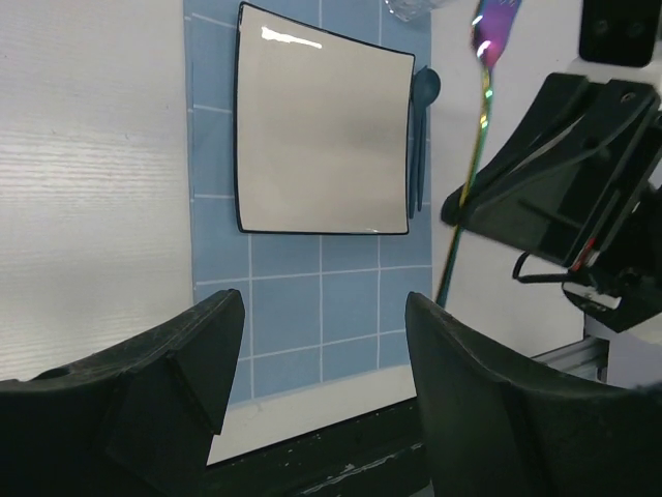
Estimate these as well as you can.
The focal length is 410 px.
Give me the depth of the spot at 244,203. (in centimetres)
Approx. 38.4 centimetres.

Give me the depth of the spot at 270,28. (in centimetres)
Approx. 38.7 centimetres.

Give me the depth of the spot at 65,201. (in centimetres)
Approx. 32.4 centimetres.

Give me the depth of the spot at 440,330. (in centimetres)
Approx. 10.2 centimetres.

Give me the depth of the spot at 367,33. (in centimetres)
Approx. 46.9 centimetres.

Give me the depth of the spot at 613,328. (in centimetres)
Approx. 33.5 centimetres.

